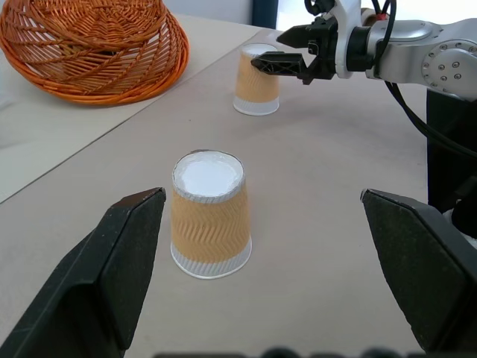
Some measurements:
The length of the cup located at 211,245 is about 99 mm.
